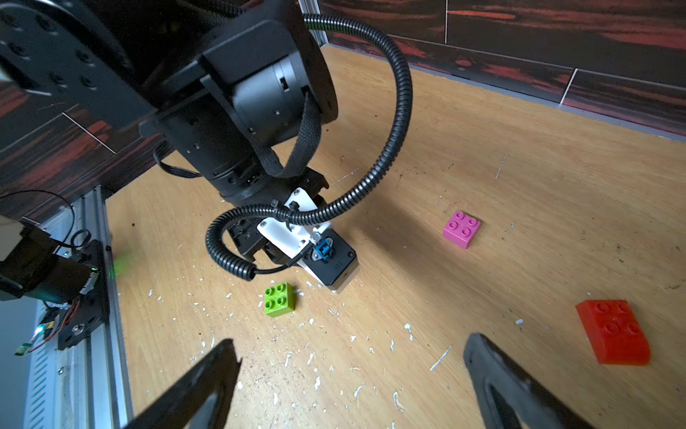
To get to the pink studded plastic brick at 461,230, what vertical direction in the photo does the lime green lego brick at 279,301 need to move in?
Up
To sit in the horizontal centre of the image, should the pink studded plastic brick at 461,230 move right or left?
Left
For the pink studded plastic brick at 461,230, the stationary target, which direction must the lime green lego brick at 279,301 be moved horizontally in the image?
Right
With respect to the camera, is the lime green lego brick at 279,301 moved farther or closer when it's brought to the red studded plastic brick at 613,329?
Closer
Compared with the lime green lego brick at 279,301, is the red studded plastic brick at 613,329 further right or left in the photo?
Right
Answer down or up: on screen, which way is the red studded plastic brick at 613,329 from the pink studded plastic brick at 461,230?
Down
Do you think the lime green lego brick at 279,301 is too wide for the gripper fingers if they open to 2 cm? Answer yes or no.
Yes
